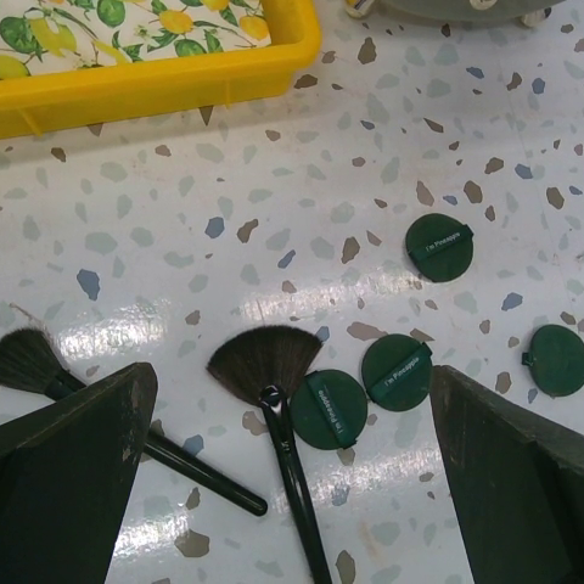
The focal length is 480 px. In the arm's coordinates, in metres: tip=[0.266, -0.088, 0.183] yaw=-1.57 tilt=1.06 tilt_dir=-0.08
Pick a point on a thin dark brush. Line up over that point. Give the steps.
Thin dark brush: pixel (22, 361)
Where the gripper would land: (264, 385)
Error right in the image ≈ -0.143 m
Error up in the image ≈ 0.013 m
Image right, in the arm's axes = (cos(yaw), sin(yaw)) = (cos(-1.57), sin(-1.57)) = (0.001, -1.000)
Image up, in the arm's axes = (-sin(yaw), cos(yaw)) = (1.000, 0.001)
Move = error right × image right + error up × image up = -0.143 × (0.001, -1.000) + 0.013 × (1.000, 0.001) = (0.013, 0.143) m
Target = tip + move = (0.266, -0.088) + (0.013, 0.143) = (0.279, 0.055) m
Length of the move = √(0.013² + 0.143²) = 0.144 m
Lined up before moving (within 0.02 m)? 0.144 ≥ 0.02, so no
